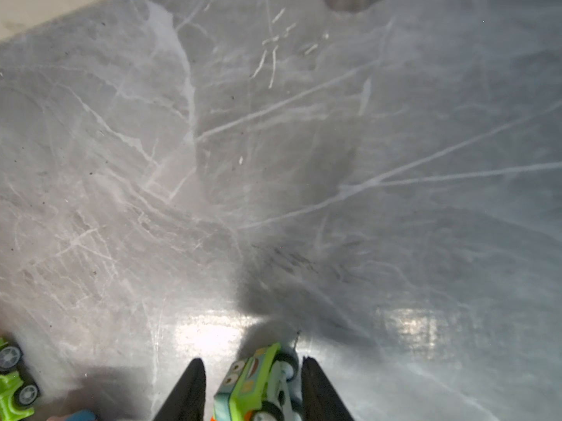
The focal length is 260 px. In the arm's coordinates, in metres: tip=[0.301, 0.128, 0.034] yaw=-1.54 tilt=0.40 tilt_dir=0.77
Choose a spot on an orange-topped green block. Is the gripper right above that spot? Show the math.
Orange-topped green block: pixel (252, 403)
Spot straight below the gripper: (251, 367)
Error right in the picture ≈ 0.002 m
Error up in the picture ≈ -0.006 m
Picture right, in the arm's axes = (cos(yaw), sin(yaw)) = (cos(-1.54), sin(-1.54)) = (0.031, -1.000)
Picture up, in the arm's axes = (-sin(yaw), cos(yaw)) = (1.000, 0.031)
Move = error right · picture right + error up · picture up = 0.002 · (0.031, -1.000) + (-0.006) · (1.000, 0.031) = (-0.006, -0.002) m
Goal = tip + move = (0.301, 0.128) + (-0.006, -0.002) = (0.295, 0.126) m
Length of the move = √((-0.006)² + (-0.002)²) = 0.006 m
Lined up (within 0.02 m)? 0.006 < 0.02, so yes
